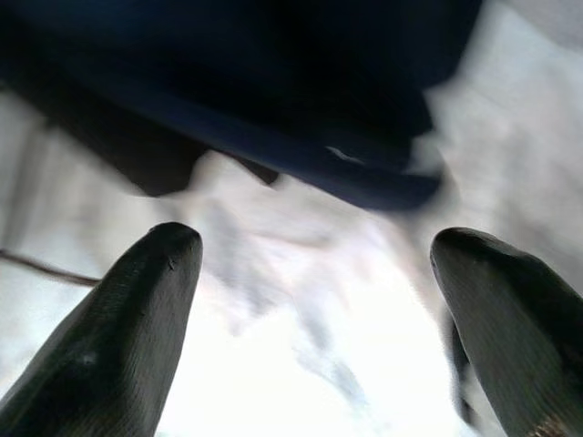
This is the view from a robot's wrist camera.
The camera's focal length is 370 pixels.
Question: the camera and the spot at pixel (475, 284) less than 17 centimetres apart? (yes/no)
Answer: yes

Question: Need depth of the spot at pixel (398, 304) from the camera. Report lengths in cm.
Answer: about 63.9 centimetres

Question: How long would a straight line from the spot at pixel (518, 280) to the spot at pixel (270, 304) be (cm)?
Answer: about 69.0 centimetres

